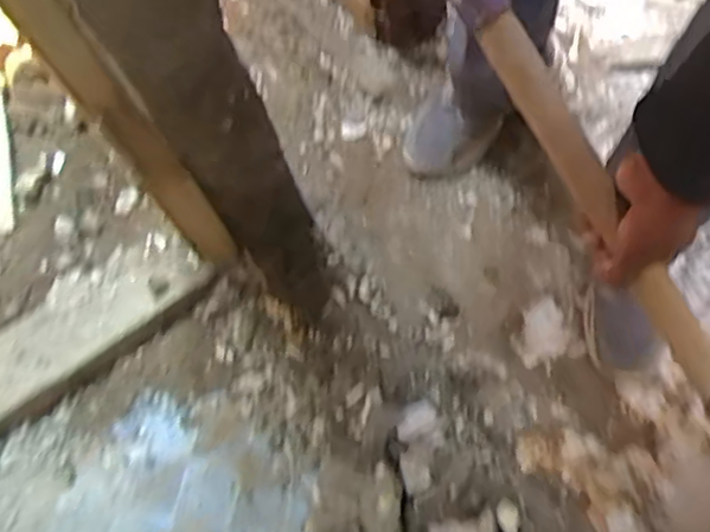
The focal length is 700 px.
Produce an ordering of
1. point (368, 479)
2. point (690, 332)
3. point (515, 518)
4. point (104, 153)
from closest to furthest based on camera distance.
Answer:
point (690, 332), point (515, 518), point (368, 479), point (104, 153)

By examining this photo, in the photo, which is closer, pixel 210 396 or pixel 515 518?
pixel 515 518

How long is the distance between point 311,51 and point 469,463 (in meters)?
0.696

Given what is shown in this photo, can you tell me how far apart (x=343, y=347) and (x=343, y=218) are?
212mm

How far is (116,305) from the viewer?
0.931m

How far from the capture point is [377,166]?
1055 millimetres

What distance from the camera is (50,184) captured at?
1.103m

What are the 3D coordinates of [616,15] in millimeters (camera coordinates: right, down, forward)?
(435, -415, 1110)

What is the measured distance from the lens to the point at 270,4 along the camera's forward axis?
1.194 m

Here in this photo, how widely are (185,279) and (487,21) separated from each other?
57.0cm

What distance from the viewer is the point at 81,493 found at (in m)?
0.902

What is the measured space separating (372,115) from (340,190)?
13.4 centimetres

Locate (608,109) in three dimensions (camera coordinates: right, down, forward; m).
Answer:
(0.396, -0.244, 1.046)

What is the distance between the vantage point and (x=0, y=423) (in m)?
0.897

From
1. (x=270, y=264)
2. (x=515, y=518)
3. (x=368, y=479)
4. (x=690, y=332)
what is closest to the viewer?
(x=690, y=332)

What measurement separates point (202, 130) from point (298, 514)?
0.473 metres

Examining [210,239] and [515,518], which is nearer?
[515,518]

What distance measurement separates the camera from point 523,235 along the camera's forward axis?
989 millimetres

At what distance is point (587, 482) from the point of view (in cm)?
83.8

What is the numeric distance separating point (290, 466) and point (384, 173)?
0.439 m

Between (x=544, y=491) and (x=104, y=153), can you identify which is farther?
(x=104, y=153)

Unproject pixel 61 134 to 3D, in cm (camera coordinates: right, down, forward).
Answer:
(-45.5, -20.6, 114.0)

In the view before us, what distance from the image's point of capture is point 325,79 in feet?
3.655
